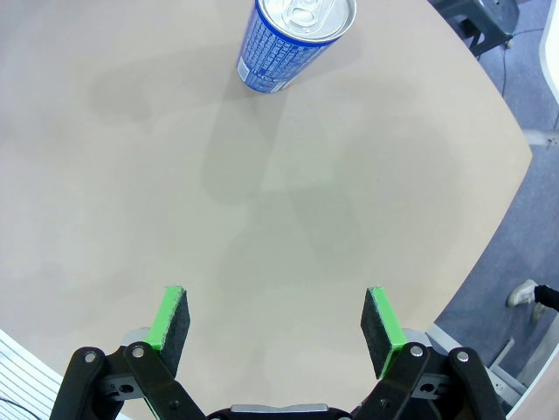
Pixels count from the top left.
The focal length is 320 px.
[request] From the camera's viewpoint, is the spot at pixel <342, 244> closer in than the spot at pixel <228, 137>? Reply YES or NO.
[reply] NO.
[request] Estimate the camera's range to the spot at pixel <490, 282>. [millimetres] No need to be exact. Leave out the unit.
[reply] 1464
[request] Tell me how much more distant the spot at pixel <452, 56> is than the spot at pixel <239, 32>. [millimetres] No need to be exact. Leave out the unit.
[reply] 45
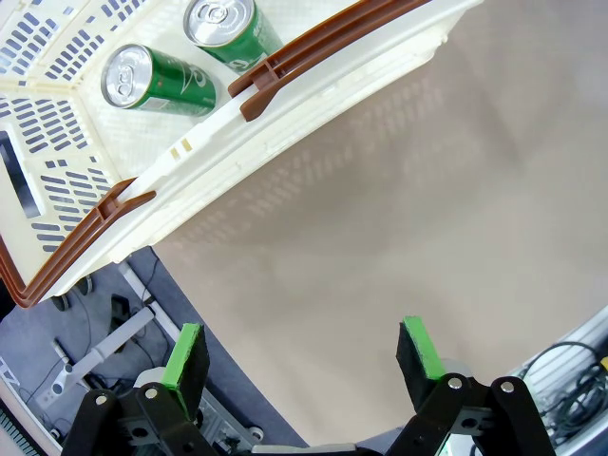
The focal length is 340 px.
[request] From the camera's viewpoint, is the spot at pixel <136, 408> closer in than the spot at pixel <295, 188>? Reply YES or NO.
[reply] YES.
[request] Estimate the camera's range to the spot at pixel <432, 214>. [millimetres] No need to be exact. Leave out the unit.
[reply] 332
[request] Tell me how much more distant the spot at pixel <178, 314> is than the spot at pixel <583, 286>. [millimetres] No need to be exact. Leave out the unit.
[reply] 1149
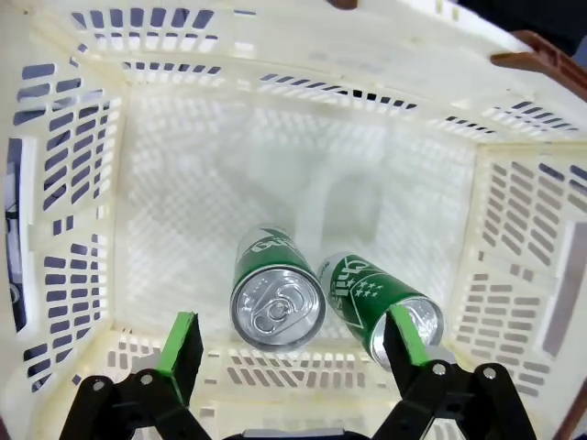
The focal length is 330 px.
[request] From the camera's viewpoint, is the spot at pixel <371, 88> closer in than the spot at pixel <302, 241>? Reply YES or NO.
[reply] YES.
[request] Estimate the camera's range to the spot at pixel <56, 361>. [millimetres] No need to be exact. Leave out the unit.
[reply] 171
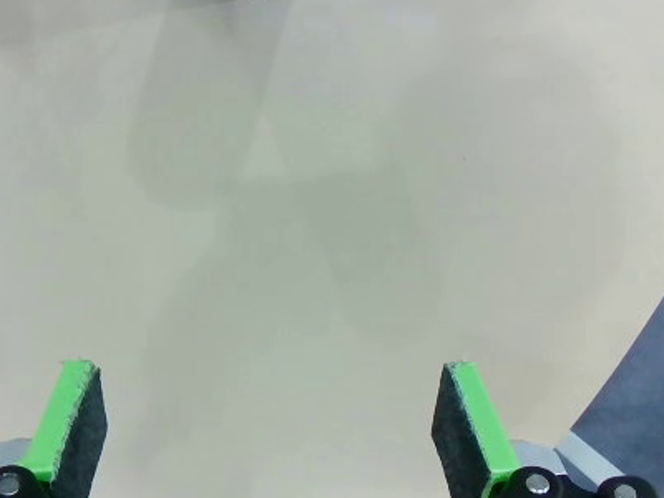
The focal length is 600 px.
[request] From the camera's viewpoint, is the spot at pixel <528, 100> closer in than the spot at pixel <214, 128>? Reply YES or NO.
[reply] NO.
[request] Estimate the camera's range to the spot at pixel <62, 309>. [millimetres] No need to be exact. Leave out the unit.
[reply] 262
